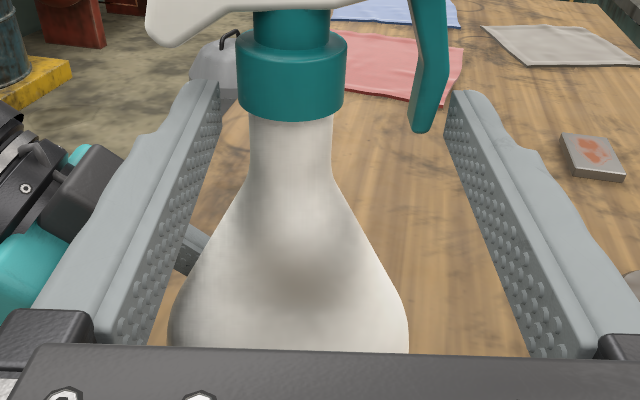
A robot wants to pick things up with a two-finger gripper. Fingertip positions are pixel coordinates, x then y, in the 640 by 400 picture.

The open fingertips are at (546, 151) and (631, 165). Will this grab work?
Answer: Yes

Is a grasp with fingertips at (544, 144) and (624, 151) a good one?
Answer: Yes

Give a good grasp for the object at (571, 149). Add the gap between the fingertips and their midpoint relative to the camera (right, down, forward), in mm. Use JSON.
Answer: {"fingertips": [[554, 154], [625, 163]], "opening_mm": 73, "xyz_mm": [293, -44, 552]}

